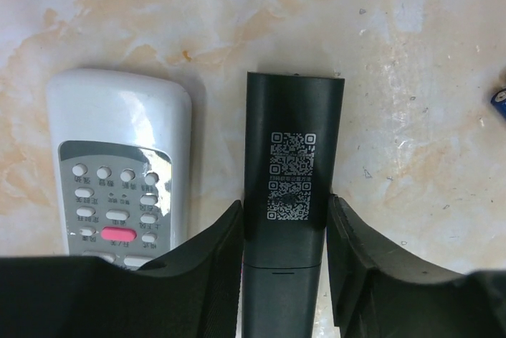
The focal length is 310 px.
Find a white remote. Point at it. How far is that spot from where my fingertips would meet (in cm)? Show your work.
Where the fingertips would meet: at (290, 206), depth ≈ 14.9 cm
White remote: at (119, 112), depth ≈ 12.0 cm
Ahead = object depth - fingertip depth = 12.0 - 14.9 = -2.9 cm
Right of the fingertips ≈ -6.7 cm
Down from the fingertips ≈ -4.0 cm
Straight-line distance = sqrt(ahead^2 + right^2 + down^2) = sqrt((-2.9)^2 + (-6.7)^2 + (-4.0)^2) = 8.3 cm
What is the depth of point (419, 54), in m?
0.132
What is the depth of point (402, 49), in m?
0.131
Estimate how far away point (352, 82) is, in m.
0.135
